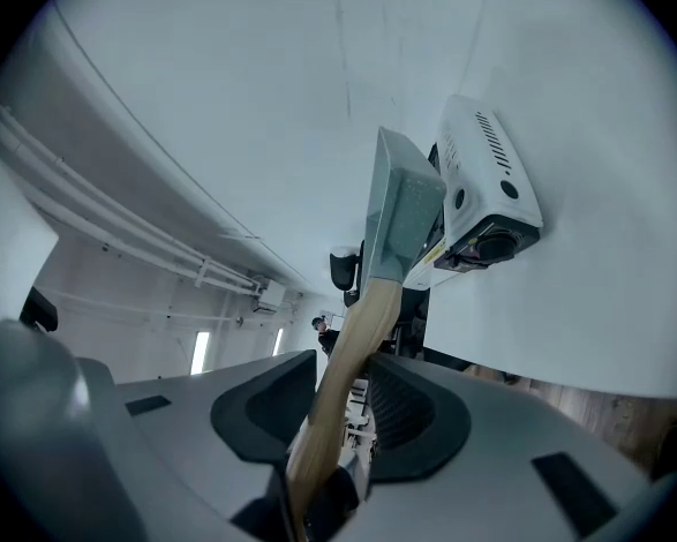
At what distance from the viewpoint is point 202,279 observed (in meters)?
1.849

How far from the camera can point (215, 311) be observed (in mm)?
3029

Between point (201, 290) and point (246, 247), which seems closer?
point (246, 247)

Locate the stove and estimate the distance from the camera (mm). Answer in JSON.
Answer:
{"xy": [488, 178], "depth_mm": 124}

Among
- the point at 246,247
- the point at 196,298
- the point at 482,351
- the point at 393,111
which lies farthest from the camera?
the point at 196,298

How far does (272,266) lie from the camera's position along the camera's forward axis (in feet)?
10.086

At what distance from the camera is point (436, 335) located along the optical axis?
341mm

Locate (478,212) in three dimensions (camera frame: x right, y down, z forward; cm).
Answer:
(13.0, -5.4, 13.1)

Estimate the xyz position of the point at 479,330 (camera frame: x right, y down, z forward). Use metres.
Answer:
(0.200, 0.086, 0.200)

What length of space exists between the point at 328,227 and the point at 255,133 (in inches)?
31.11

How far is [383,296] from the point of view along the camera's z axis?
102 millimetres

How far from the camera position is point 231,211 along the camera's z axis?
133.3 cm

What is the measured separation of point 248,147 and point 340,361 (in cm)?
92.4

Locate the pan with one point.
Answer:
(399, 204)

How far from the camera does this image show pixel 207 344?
215.5 cm

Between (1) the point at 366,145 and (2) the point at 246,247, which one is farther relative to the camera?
(2) the point at 246,247

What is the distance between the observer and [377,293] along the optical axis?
0.336 feet

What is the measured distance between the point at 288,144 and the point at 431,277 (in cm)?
72.4

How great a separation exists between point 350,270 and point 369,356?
1.134 m
